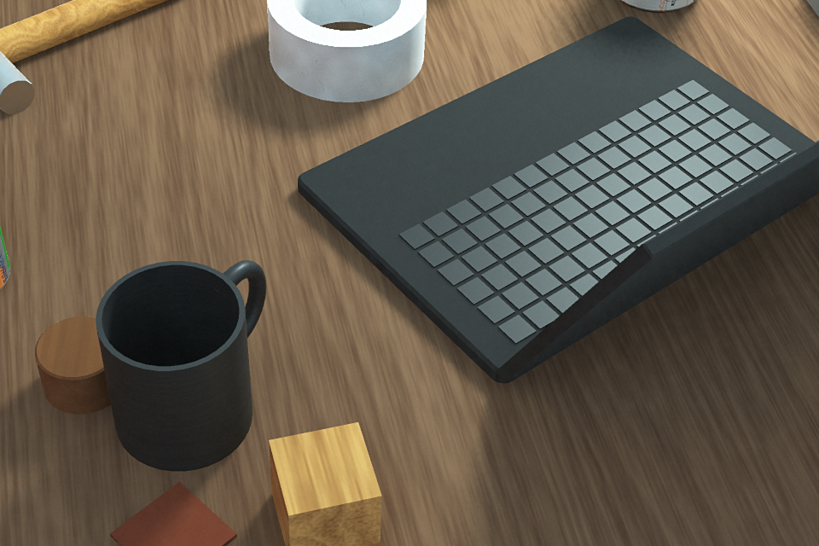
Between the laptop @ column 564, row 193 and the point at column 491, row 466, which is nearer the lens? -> point at column 491, row 466
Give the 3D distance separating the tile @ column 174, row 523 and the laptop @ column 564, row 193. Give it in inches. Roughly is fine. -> 13
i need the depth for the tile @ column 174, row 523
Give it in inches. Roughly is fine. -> 29
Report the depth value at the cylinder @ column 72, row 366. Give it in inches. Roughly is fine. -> 30
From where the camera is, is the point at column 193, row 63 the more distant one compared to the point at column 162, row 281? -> Yes
